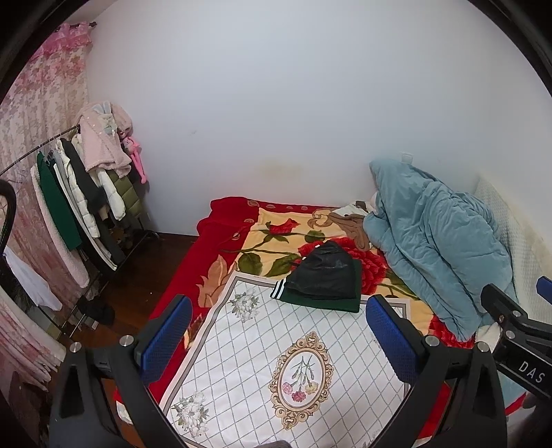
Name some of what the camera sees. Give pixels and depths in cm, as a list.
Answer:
- blue quilt [435,241]: 88.3 cm
- white lattice-patterned cloth [276,345]: 78.5 cm
- black garment [324,272]: 96.0 cm
- red floral blanket [276,238]: 131.6 cm
- folded dark green garment [321,300]: 92.8 cm
- bed [221,221]: 138.9 cm

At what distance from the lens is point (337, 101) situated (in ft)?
3.551

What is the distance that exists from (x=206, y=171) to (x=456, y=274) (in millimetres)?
1748

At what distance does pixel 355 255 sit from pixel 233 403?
99.1 cm

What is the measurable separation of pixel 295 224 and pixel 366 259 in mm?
523

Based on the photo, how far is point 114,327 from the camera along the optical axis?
112.2 cm

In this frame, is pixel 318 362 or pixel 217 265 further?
pixel 217 265

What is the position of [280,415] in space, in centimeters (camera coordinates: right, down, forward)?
(0.4, 65.1, 54.9)

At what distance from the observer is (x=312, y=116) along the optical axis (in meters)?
1.173

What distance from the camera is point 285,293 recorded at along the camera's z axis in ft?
3.139

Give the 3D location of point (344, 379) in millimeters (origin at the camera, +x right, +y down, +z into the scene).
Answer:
(254, 568, 653)

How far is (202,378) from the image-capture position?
64.0 cm

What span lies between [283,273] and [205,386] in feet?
2.218

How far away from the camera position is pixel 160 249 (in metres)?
1.778

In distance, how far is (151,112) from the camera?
1.229m

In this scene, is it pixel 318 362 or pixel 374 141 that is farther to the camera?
pixel 374 141

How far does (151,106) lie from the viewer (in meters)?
1.196

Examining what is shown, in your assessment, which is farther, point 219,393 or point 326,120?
point 326,120
